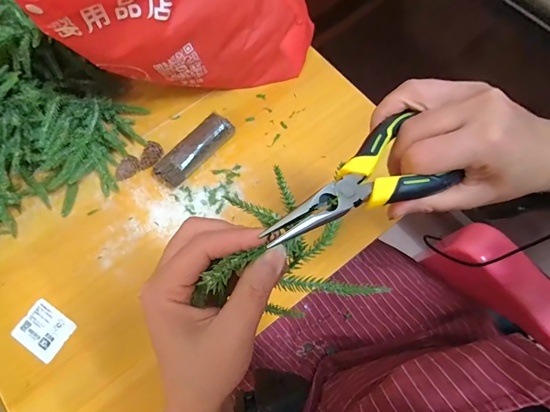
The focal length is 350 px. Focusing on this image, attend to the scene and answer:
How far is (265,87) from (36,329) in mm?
418

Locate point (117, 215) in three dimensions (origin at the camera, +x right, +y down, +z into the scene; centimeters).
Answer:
(-19.7, 1.3, 42.7)

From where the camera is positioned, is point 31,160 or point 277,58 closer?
point 31,160

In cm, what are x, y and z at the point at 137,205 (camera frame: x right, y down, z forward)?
(-17.3, 0.1, 43.2)

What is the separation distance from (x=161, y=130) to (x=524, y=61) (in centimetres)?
53.3

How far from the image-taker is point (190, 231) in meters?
0.192

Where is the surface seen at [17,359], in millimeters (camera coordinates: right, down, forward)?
(-281, 168, 358)

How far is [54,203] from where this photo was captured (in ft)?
1.424

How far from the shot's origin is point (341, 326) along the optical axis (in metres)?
0.436

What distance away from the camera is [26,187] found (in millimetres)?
443

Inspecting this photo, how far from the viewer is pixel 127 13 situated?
0.343 metres

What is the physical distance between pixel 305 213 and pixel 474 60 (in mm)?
604

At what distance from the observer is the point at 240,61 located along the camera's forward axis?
460mm

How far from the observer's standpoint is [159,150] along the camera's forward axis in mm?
448

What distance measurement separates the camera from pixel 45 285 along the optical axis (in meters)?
0.394

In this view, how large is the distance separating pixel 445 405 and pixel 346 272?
0.788ft

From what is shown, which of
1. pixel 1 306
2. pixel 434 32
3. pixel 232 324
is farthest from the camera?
pixel 434 32

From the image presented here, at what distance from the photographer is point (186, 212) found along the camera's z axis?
0.422m

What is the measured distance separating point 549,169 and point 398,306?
0.259m

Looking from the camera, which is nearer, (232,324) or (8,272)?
(232,324)

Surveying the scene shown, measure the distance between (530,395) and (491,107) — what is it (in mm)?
174

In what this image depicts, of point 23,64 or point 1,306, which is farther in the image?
point 23,64

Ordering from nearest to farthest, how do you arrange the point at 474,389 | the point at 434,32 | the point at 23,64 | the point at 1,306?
the point at 474,389, the point at 1,306, the point at 23,64, the point at 434,32
